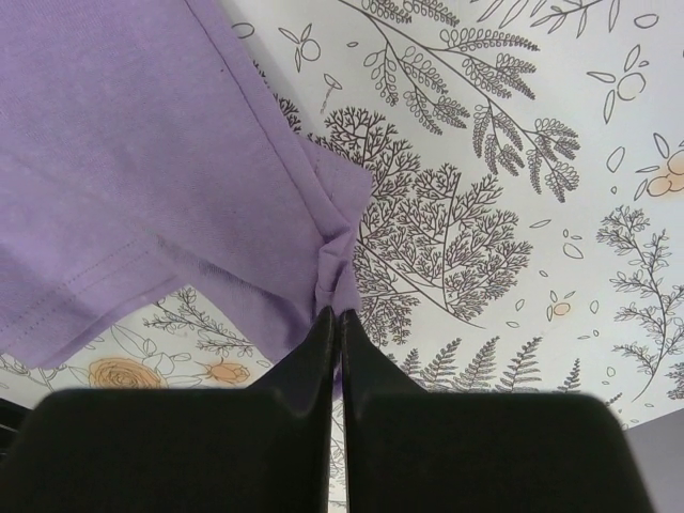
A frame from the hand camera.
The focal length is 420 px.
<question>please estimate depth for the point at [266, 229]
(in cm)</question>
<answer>That's 15.6 cm.</answer>
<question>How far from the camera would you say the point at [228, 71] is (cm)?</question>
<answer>It's about 12.5 cm away.</answer>
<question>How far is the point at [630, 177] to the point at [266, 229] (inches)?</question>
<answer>Estimated: 5.1 in.</answer>
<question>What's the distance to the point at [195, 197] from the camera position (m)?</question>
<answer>Its depth is about 0.150 m.</answer>
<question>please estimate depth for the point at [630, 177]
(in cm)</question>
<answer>Depth: 14.5 cm.</answer>
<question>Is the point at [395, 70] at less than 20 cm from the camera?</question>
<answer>yes</answer>
